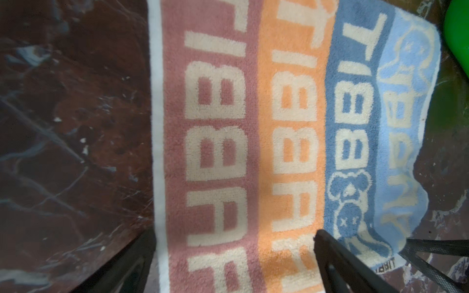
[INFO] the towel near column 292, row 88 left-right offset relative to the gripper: 4.5 cm right
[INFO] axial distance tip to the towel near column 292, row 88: 6.7 cm
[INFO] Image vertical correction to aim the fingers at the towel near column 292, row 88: up
